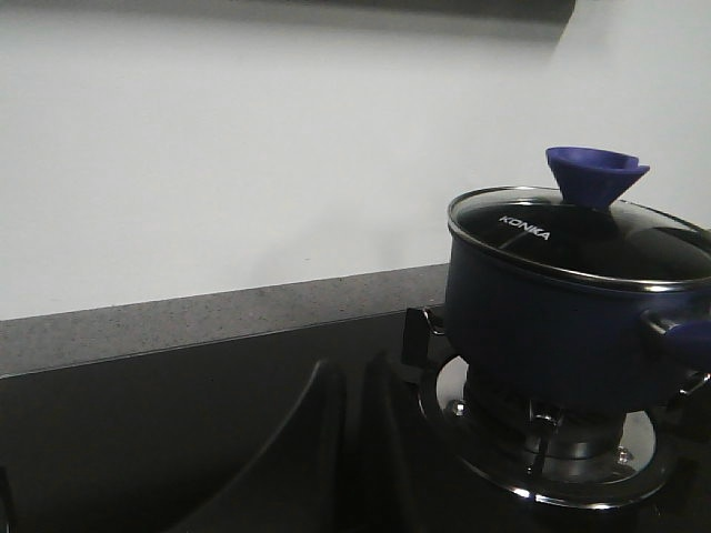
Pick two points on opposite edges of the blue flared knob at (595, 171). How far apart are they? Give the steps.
Actual span ~ 4.0 cm
Opposite edges: (590, 208), (599, 149)
Apparent span = sqrt((599 - 590)**2 + (208 - 149)**2) = 60 px
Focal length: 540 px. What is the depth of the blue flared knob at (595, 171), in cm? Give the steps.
Depth = focal length * actual span / apparent span = 540 * 4.0 / 60 = 36.0 cm
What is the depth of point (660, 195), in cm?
77.2
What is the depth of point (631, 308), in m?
0.278
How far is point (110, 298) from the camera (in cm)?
51.5
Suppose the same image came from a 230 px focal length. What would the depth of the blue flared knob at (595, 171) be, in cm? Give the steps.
Depth = focal length * actual span / apparent span = 230 * 4.0 / 60 = 15.3 cm
